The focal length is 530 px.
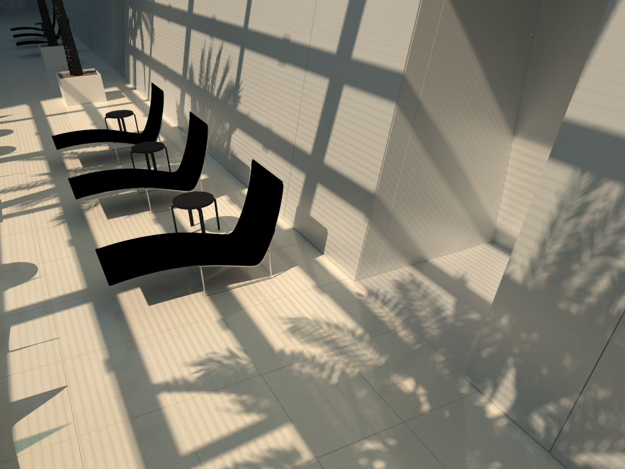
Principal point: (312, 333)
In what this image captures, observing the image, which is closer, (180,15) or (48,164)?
(48,164)

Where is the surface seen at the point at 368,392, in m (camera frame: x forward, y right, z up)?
(4.75, 0.50, -0.52)

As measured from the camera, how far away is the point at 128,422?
4518 millimetres

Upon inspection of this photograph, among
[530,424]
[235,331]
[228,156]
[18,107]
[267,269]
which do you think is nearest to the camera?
[530,424]

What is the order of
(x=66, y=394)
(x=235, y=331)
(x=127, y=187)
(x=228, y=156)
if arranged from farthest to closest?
(x=228, y=156)
(x=127, y=187)
(x=235, y=331)
(x=66, y=394)

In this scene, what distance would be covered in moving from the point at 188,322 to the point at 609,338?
395cm

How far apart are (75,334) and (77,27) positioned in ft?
80.7

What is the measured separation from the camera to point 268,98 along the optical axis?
780cm

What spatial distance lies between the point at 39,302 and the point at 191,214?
2438 mm

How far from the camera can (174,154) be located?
10312 mm

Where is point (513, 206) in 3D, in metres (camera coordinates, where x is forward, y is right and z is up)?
(6.56, 2.48, 1.57)

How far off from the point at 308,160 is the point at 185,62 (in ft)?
19.3

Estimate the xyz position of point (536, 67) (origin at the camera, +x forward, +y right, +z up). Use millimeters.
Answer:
(5710, 2400, 2854)

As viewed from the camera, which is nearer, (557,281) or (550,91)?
(557,281)

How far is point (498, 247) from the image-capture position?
691 centimetres

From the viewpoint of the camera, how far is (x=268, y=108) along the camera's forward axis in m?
7.83

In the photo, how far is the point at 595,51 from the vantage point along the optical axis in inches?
138

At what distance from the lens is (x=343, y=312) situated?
228 inches

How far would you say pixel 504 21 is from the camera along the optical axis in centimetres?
538

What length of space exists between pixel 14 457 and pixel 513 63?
614cm

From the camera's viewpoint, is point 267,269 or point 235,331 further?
point 267,269

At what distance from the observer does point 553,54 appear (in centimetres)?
548

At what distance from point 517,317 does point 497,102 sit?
2936 millimetres
